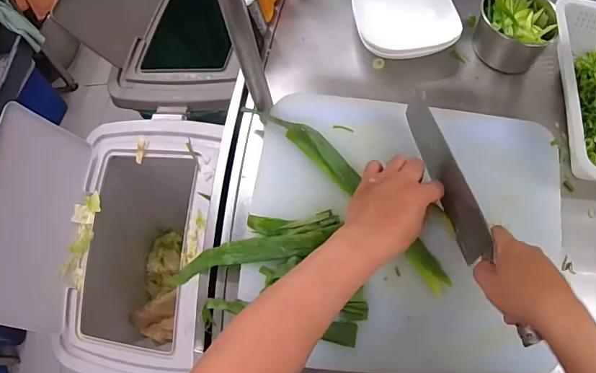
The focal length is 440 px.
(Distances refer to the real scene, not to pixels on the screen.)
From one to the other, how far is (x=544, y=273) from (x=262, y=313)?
26.2 cm

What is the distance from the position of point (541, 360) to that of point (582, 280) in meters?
0.139

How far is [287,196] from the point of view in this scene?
0.551m

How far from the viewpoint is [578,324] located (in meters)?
0.311

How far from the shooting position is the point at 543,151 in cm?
52.2

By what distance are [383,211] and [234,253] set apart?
0.645 ft

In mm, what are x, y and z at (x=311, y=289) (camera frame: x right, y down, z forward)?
(11, 91, 392)

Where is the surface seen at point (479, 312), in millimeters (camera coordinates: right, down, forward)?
(205, 147, 465)

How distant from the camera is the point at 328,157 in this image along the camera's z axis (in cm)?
54.3

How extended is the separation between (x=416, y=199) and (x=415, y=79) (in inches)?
10.54

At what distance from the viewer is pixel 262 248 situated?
0.521 metres

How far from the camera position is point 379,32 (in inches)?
23.87

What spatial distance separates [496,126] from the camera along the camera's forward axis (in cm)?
54.7

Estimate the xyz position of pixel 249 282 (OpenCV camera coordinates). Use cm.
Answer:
(-6.0, 10.9, 51.2)

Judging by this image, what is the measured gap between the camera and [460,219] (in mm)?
484

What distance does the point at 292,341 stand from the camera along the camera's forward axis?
1.189 ft
